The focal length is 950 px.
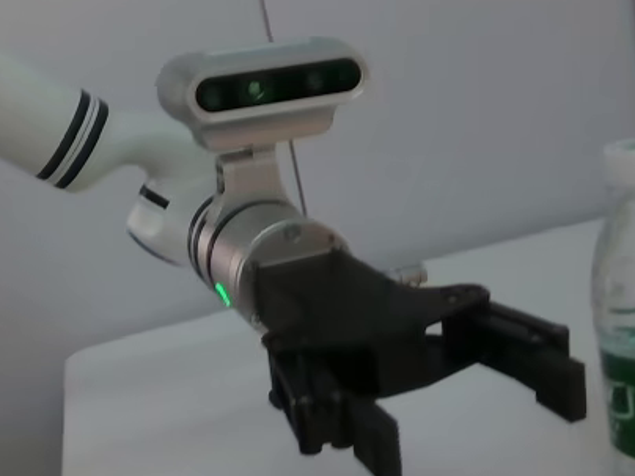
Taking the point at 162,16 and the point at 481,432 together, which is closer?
the point at 481,432

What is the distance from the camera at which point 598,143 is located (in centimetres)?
96.9

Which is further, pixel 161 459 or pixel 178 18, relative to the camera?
pixel 178 18

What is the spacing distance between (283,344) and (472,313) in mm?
81

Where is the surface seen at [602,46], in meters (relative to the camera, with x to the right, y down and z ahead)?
(0.278, -0.188, 0.947)

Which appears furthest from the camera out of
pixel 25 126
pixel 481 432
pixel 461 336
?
pixel 481 432

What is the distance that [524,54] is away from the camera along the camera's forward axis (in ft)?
3.050

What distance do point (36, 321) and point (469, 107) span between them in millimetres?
455

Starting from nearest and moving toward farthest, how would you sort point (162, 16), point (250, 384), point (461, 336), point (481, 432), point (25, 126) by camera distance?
point (461, 336) → point (25, 126) → point (481, 432) → point (250, 384) → point (162, 16)

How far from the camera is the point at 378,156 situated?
91.7 centimetres

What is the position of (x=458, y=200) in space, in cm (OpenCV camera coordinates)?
(13.9, -3.7, 94.7)

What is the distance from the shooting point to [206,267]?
46.1 cm

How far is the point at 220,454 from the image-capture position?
1.989ft

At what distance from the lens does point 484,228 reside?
96.1 cm

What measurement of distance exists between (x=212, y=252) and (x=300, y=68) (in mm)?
97

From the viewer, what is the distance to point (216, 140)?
438 millimetres

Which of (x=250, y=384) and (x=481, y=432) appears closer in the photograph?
(x=481, y=432)

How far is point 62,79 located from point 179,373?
28.3 cm

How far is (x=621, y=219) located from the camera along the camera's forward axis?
0.448 m

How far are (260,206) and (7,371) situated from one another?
1.617 ft

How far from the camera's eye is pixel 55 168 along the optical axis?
0.499m

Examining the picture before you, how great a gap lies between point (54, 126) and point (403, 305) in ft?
0.710

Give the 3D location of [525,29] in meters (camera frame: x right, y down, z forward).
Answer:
(0.200, -0.201, 0.925)
